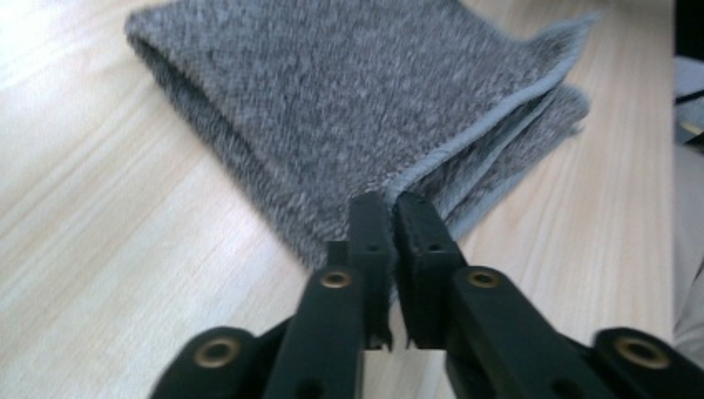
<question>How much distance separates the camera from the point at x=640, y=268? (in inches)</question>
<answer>6.0 inches</answer>
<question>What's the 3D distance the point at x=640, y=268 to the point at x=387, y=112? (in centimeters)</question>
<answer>12.6 centimeters</answer>
